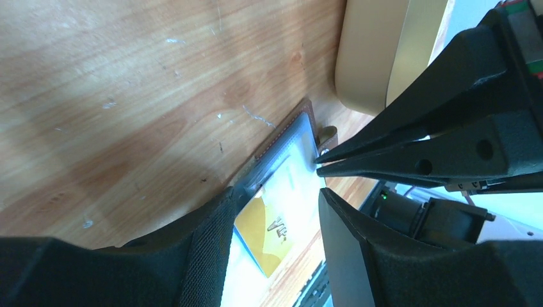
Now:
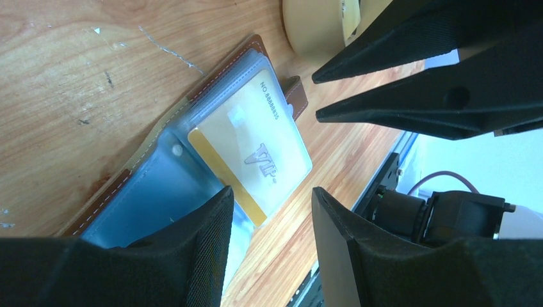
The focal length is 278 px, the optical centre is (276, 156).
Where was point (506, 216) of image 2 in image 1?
[486, 224]
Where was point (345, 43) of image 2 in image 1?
[386, 105]
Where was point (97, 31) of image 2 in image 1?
[219, 116]
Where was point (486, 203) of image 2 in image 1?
[471, 212]
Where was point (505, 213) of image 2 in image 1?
[486, 222]
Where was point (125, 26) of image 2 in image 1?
[235, 107]
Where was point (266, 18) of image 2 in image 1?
[321, 74]
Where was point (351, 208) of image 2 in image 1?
[358, 207]
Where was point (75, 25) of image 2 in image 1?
[208, 116]
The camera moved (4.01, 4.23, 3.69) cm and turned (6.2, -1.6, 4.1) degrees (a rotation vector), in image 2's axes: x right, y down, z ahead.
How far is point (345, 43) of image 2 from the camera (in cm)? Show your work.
Match in image 1: (386, 105)
Lens distortion: small
Without the rotation = (386, 105) rotated by (-6.2, 1.6, -4.1) degrees = (390, 127)
Parallax in y = 127 - 43 = 84 px
Pixels from centre = 127 - 156 = -29 px
Depth = (focal length · move down - pixels from centre · move ahead) / parallax = (278 · 4.23 - (-29) · 3.69) / 84 = (1175.94 - (-107.01)) / 84 = 1282.95 / 84 = 15.3 cm
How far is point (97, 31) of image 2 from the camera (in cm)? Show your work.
Match in image 1: (219, 116)
Lens distortion: small
Without the rotation = (219, 116) rotated by (-6.2, 1.6, -4.1) degrees = (226, 150)
Parallax in x = 226 - 97 = 129 px
Pixels from centre = 226 - 276 = -50 px
Depth = (focal length · move right - pixels from centre · move ahead) / parallax = (278 · 4.01 - (-50) · 3.69) / 129 = (1114.78 - (-184.5)) / 129 = 1299.28 / 129 = 10.1 cm
